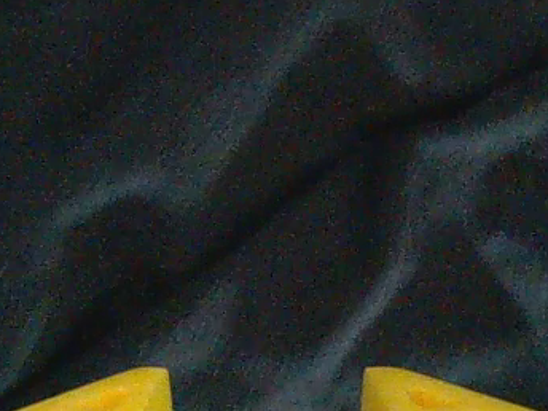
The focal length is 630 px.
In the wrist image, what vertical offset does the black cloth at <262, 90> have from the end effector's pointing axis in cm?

up: 3.1 cm

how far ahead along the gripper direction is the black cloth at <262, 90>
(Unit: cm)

around 5.1 cm

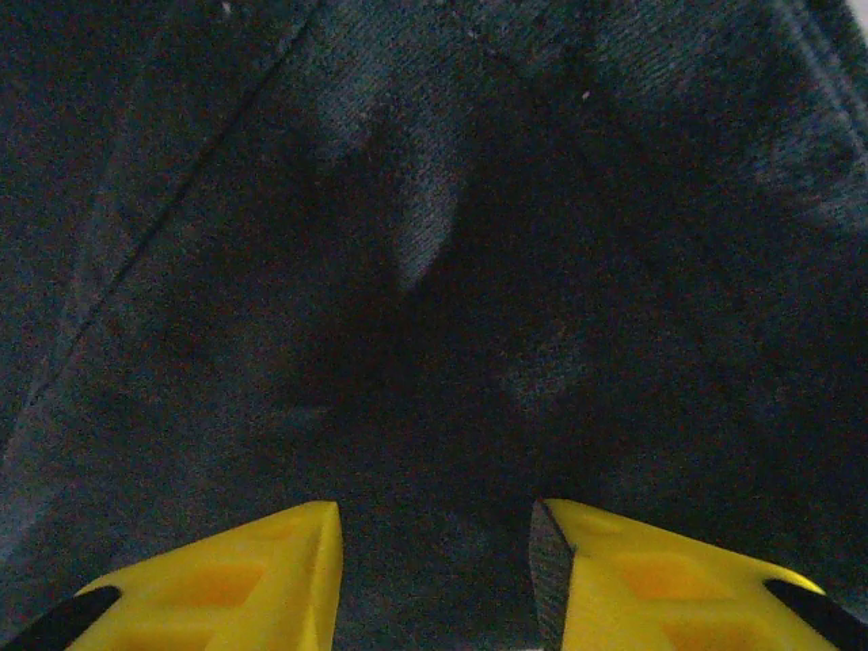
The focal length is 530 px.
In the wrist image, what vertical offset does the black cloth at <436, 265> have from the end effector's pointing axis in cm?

up: 4.6 cm

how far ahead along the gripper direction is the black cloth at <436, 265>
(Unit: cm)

around 0.7 cm

